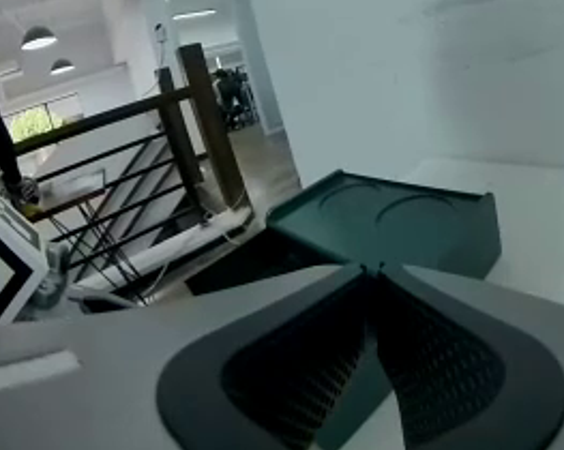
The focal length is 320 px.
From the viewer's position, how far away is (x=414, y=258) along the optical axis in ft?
0.912

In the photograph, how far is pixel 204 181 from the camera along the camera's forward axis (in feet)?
10.328

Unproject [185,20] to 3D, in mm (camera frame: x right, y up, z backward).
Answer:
(-1401, 2522, -3724)

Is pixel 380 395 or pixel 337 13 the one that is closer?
pixel 380 395

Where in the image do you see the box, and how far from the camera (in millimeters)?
(402, 217), 335 millimeters

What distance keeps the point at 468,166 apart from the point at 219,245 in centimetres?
183.1

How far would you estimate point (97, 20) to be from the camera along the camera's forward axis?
457.9 cm

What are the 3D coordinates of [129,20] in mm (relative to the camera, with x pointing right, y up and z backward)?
(-2194, 2506, -3746)

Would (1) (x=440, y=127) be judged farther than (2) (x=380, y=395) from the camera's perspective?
Yes

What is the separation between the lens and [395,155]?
2.161ft

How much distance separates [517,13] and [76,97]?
6.411 metres

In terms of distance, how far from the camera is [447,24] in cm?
39.3

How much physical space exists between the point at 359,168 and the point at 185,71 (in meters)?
1.485

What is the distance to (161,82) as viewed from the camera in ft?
9.388

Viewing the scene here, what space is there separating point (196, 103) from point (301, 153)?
1182 mm

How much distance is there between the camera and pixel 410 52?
0.482m

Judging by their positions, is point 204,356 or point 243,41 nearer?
point 204,356

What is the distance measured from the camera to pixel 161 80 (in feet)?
9.364
